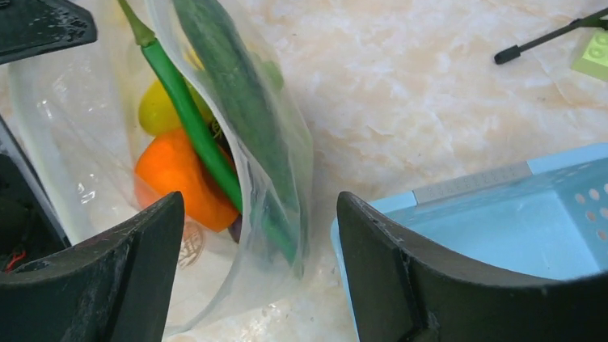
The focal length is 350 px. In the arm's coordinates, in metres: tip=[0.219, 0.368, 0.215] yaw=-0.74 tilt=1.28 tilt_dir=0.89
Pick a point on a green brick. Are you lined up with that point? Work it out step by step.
Green brick: pixel (592, 63)
Spot straight below the gripper: (303, 254)
Gap right in the picture ≈ 0.279 m
Gap up in the picture ≈ 0.164 m
Picture right, in the arm's axes = (cos(yaw), sin(yaw)) = (cos(-0.74), sin(-0.74)) = (0.738, -0.674)
Picture up, in the arm's axes = (-sin(yaw), cos(yaw)) = (0.674, 0.738)
Move = gap right × picture right + gap up × picture up = 0.279 × (0.738, -0.674) + 0.164 × (0.674, 0.738) = (0.316, -0.067) m
Goal = tip + move = (0.219, 0.368) + (0.316, -0.067) = (0.535, 0.301) m
Distance to move = √(0.316² + (-0.067)²) = 0.323 m
Lined up (within 0.02 m)? 0.323 ≥ 0.02, so no
